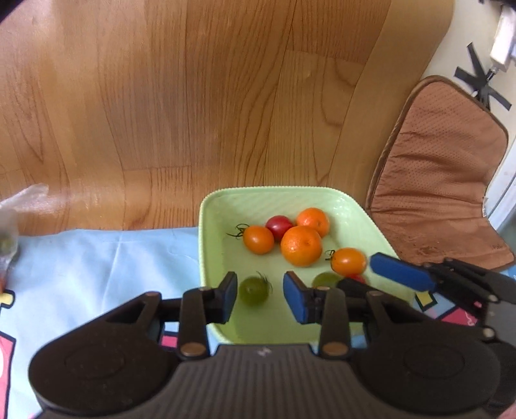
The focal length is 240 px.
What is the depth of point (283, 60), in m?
0.187
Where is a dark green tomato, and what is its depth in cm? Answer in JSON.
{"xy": [255, 288], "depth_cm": 19.4}
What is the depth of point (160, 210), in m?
0.271
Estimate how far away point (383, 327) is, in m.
0.066
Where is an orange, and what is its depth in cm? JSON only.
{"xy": [302, 243], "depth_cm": 22.4}
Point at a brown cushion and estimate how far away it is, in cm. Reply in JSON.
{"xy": [443, 153], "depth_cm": 27.7}
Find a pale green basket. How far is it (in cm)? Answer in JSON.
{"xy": [269, 323], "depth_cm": 19.5}
